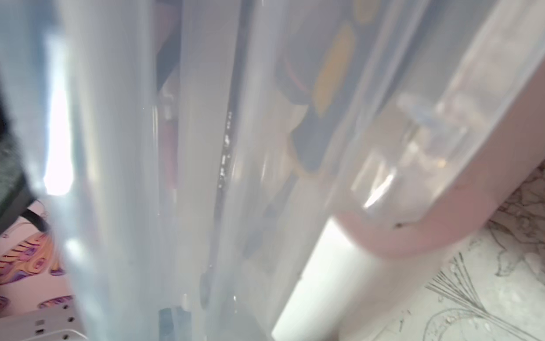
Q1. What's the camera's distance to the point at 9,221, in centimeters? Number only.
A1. 9.7

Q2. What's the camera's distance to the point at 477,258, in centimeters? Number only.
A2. 11.0

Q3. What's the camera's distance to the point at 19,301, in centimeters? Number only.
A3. 66.1

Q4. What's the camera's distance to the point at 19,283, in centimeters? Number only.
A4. 65.5

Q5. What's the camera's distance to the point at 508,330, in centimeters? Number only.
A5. 10.1

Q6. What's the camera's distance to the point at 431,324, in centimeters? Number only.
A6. 13.0

